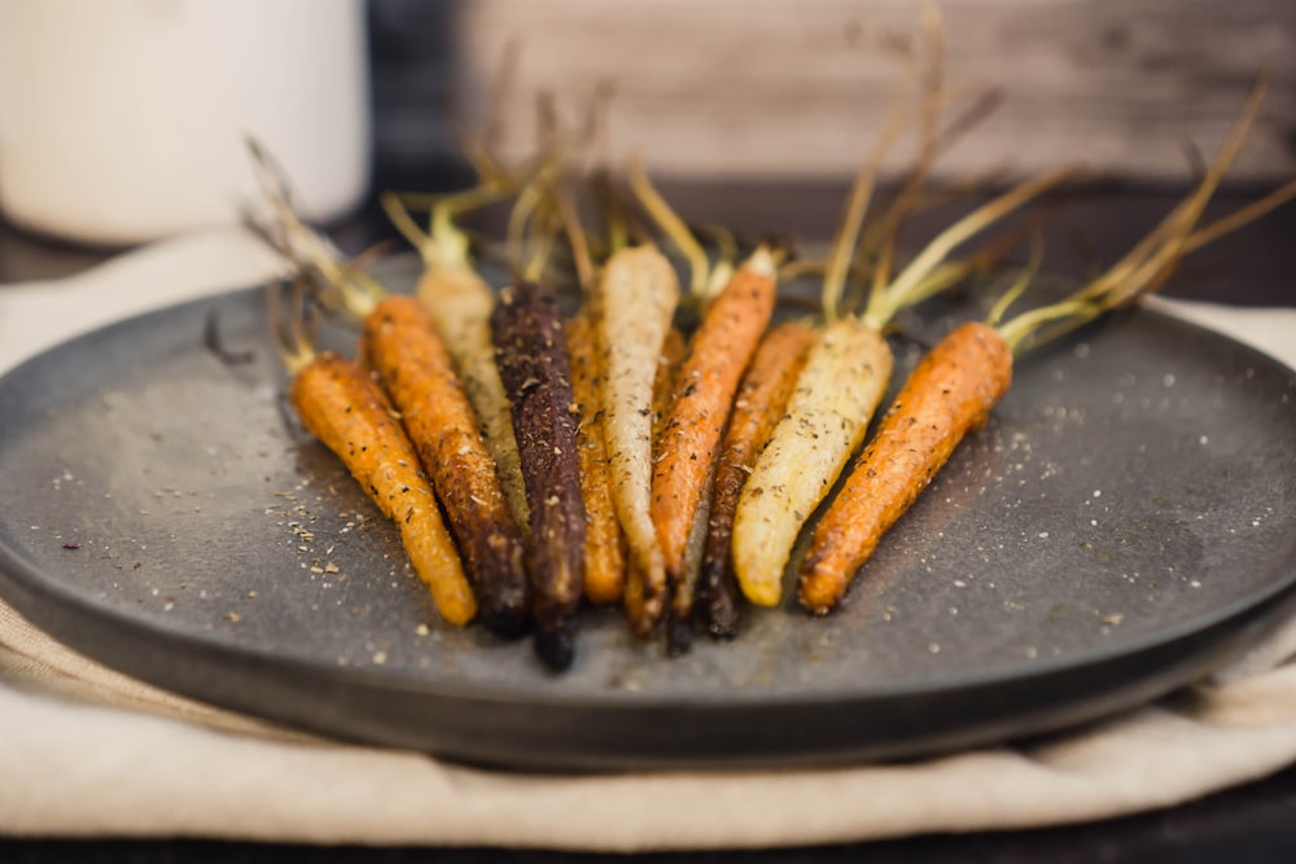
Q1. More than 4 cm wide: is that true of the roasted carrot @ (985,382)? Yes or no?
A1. no

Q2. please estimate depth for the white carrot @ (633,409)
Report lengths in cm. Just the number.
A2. 36.0

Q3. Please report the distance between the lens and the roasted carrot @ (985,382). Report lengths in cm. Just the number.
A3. 39.0

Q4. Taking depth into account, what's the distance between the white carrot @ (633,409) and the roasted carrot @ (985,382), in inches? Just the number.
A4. 3.1

